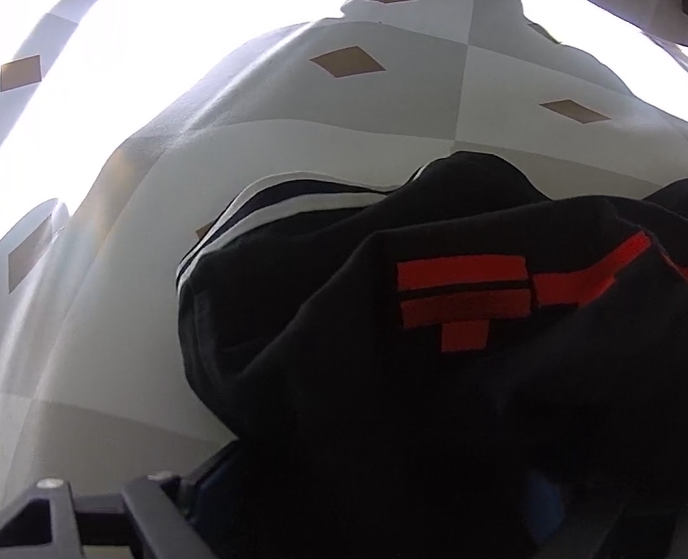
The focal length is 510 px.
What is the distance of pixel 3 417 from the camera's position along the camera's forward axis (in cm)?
20.2

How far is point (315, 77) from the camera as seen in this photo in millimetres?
336

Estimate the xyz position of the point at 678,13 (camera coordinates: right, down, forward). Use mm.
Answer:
(1225, -1050, 1420)

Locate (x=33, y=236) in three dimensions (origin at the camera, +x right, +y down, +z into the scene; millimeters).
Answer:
(-210, -34, 297)

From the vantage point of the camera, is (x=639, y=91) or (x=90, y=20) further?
(x=90, y=20)

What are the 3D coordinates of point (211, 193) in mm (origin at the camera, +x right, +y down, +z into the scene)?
(-69, -45, 256)

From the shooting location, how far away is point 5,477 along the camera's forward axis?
7.06 inches

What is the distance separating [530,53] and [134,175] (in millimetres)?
350

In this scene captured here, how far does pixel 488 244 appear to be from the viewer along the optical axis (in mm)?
128

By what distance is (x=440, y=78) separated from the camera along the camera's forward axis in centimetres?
35.3

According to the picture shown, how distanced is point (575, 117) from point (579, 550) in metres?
0.331

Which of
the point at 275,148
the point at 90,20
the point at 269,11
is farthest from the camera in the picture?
the point at 269,11

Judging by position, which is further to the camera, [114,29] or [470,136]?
[114,29]

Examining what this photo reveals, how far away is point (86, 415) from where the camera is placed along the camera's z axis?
184mm

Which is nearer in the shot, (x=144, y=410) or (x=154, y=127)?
(x=144, y=410)

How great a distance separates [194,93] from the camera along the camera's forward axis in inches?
14.54

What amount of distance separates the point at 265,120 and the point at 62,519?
26.4cm

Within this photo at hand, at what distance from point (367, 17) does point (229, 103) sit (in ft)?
0.610

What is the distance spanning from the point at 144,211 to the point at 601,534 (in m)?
0.253

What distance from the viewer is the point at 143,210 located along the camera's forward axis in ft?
0.845

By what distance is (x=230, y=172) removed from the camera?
10.44 inches

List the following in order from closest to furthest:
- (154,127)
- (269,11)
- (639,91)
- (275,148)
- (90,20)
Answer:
(275,148) → (154,127) → (639,91) → (90,20) → (269,11)

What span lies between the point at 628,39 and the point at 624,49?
0.225 feet
